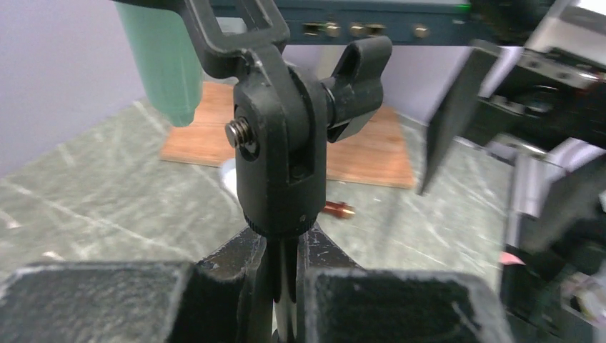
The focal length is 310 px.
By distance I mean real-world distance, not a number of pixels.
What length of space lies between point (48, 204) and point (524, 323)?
2.249 ft

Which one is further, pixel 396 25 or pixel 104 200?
pixel 104 200

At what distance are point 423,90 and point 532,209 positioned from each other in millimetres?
324

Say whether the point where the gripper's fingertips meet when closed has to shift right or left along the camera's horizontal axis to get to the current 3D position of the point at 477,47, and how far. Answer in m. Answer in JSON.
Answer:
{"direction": "right", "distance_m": 0.129}

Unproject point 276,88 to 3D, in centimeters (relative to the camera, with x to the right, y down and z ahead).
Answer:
(-0.5, -1.8, 6.6)

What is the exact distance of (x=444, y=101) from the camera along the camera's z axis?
9.82 inches

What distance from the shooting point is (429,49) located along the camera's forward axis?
637 millimetres

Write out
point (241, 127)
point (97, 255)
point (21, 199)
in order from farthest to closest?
point (21, 199)
point (97, 255)
point (241, 127)

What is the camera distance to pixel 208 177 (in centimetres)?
50.6

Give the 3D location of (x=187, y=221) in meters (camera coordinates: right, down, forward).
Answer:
(-0.167, 0.071, 0.449)

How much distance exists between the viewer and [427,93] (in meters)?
0.698

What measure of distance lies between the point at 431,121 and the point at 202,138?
0.398 meters

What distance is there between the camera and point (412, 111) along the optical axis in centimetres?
73.1

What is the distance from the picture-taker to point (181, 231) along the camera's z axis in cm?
43.8

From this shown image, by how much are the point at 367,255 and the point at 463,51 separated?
17.83 inches

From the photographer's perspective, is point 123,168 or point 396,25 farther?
point 123,168

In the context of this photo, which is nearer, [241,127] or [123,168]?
[241,127]

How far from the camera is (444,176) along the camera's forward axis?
1.925 ft

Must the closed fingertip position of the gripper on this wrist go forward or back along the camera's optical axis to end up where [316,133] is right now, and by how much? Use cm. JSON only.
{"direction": "back", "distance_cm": 7.9}

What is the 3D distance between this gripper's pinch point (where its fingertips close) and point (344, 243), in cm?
33.3

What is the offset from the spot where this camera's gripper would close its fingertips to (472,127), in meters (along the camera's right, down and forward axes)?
(0.160, -0.059, 0.127)

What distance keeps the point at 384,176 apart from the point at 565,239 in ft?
0.852

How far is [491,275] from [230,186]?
41.6 centimetres

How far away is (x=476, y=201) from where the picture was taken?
1.826 ft

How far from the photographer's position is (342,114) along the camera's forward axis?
0.258 feet

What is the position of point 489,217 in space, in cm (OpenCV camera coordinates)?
(32.9, 7.7, 53.6)

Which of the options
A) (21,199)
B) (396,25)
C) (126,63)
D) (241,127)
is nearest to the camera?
(241,127)
